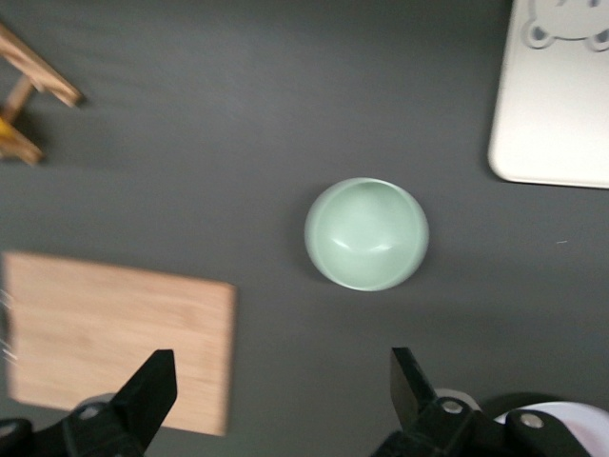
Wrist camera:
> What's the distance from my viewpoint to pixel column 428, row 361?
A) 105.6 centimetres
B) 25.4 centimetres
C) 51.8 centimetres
C)
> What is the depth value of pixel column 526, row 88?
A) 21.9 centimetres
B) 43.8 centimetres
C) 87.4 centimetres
B)
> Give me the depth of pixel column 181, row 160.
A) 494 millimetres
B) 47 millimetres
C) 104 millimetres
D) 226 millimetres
A)
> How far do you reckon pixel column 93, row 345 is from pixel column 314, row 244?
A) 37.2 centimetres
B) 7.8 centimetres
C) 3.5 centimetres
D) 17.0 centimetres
A)
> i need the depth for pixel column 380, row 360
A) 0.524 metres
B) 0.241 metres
A)
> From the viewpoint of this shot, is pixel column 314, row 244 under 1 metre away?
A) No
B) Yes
B)
